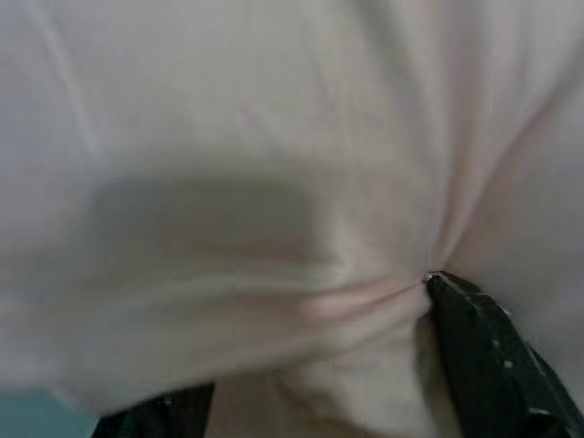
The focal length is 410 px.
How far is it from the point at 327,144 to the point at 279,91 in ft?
0.04

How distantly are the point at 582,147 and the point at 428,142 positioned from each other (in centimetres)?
3.0

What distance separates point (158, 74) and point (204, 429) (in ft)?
0.21

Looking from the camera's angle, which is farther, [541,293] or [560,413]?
[541,293]

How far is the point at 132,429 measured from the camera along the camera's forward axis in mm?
67

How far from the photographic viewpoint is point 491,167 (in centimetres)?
8.4

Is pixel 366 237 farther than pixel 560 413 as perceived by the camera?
Yes

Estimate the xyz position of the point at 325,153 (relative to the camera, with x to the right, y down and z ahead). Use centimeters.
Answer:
(0.7, -1.3, 8.1)

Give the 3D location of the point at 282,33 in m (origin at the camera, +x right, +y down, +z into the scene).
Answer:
(-0.002, -0.035, 0.077)

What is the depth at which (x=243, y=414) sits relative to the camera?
8.5cm

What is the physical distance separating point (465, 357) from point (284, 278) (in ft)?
0.14

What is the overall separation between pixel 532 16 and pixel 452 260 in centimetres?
5.5

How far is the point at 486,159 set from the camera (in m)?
0.08

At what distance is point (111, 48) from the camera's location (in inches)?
2.77

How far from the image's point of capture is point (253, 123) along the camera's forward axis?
78mm

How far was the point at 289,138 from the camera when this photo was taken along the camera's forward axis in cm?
8.0

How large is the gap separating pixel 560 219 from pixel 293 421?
7.4 centimetres

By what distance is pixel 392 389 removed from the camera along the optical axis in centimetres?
8.9

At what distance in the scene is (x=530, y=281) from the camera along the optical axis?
0.290 ft

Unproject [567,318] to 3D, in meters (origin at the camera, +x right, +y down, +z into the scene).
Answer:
(0.059, 0.021, 0.085)
